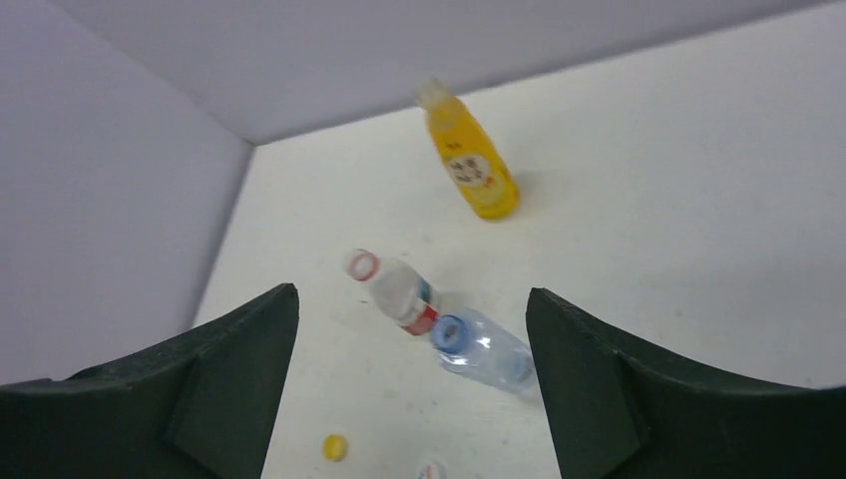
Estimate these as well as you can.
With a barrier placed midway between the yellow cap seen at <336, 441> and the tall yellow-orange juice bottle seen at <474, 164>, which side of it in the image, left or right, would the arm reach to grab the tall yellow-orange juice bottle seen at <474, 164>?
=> right
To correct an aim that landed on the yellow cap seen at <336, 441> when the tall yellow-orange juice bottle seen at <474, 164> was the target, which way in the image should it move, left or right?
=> right
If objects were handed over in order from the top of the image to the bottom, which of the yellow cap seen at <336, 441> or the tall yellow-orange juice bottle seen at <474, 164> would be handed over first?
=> the tall yellow-orange juice bottle
